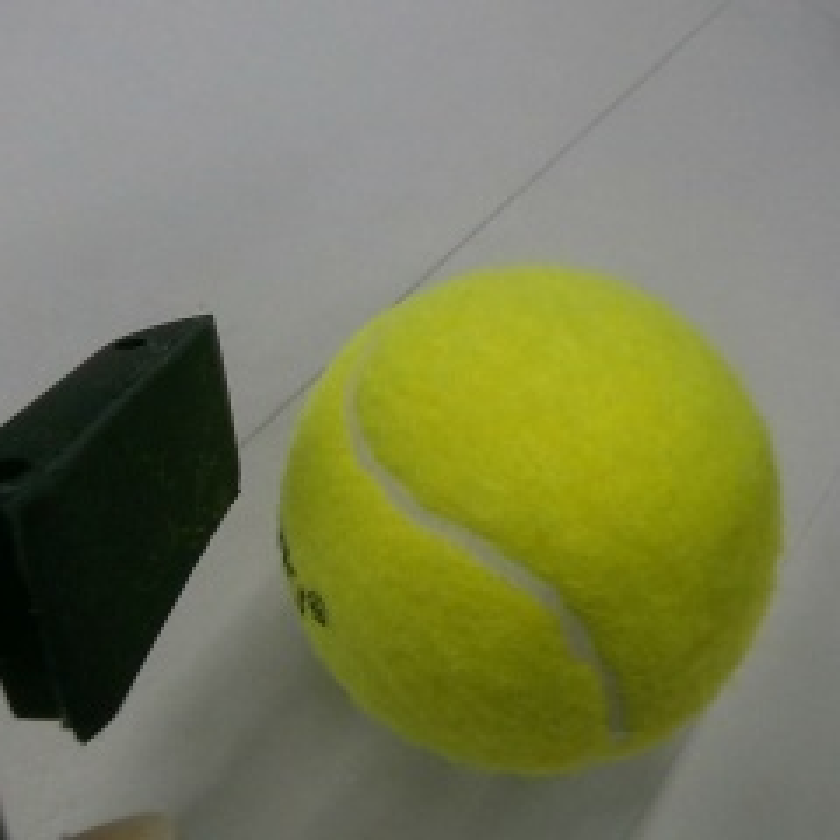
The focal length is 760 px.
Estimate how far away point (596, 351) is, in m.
0.081
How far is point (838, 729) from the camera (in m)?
0.134
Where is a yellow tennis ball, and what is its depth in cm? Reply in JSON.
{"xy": [530, 519], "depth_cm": 7.5}
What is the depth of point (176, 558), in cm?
8.3
